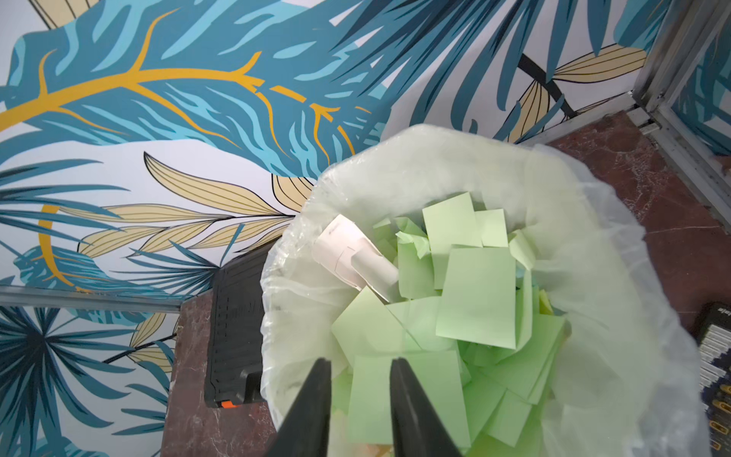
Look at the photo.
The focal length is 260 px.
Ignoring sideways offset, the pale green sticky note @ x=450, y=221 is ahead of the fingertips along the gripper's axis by 15 centimetres.
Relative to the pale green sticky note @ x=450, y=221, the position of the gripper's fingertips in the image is lower.
